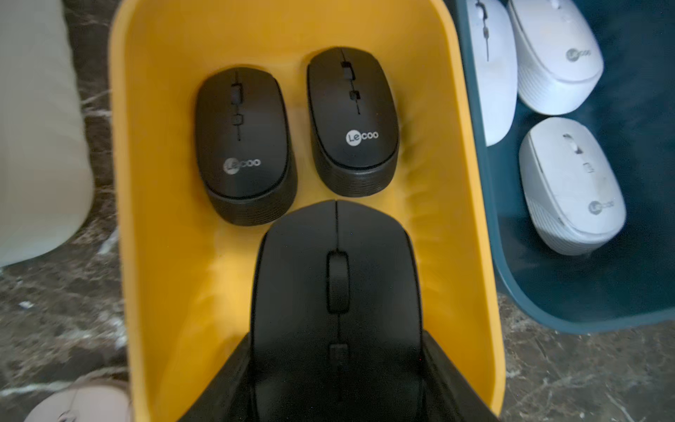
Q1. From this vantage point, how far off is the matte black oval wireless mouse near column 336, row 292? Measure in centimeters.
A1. around 7.2 centimeters

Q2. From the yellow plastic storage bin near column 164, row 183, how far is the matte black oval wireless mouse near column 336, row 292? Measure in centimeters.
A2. around 10.8 centimeters

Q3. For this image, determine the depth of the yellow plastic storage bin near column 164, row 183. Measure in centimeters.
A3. around 12.2 centimeters

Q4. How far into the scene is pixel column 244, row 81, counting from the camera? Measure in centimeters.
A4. around 15.3 centimeters

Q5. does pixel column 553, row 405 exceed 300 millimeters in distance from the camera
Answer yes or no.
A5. no

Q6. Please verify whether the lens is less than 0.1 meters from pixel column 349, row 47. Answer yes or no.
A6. no

